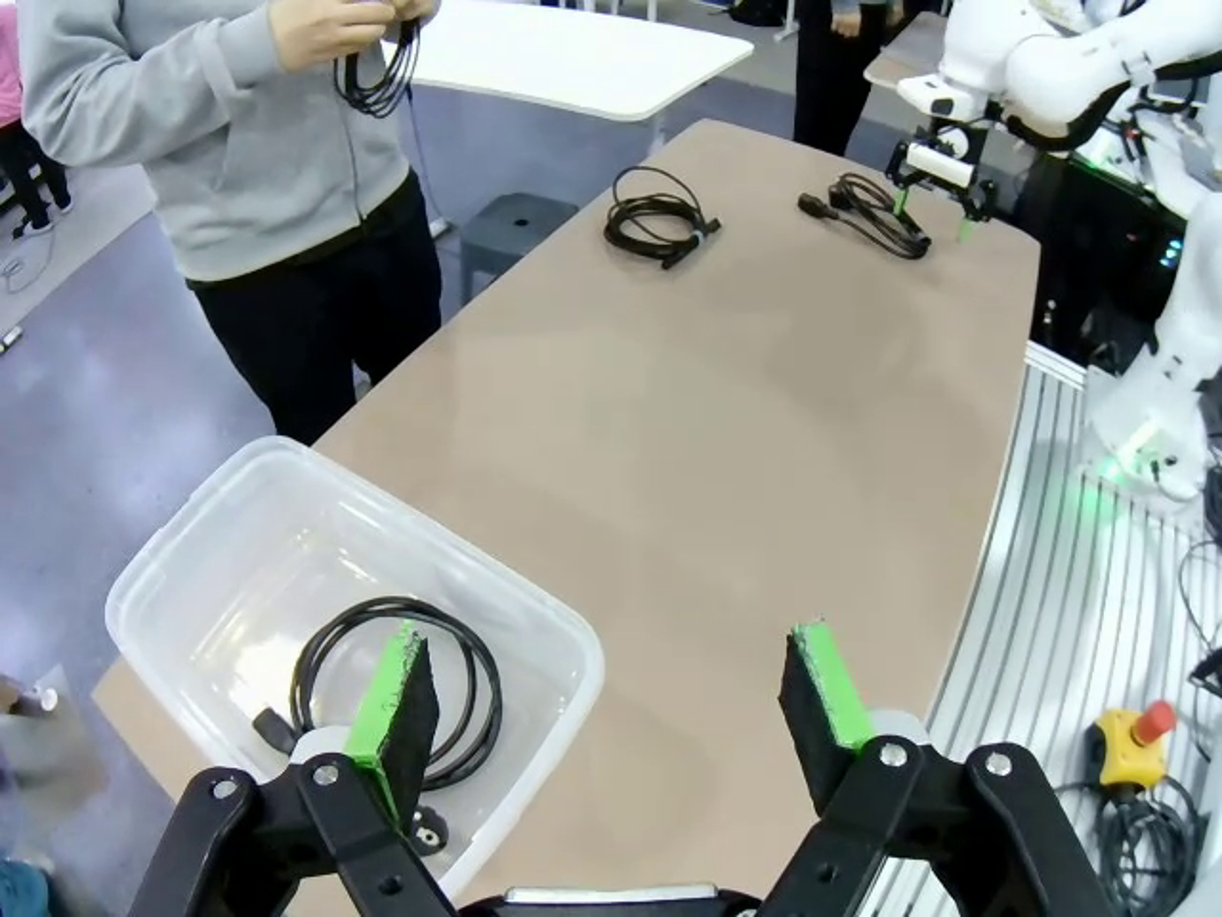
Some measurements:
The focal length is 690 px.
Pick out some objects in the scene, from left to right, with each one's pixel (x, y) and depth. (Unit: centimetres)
- clear plastic bin: [216, 612]; 50.0 cm
- gray stool: [510, 226]; 166.4 cm
- white table: [619, 69]; 124.5 cm

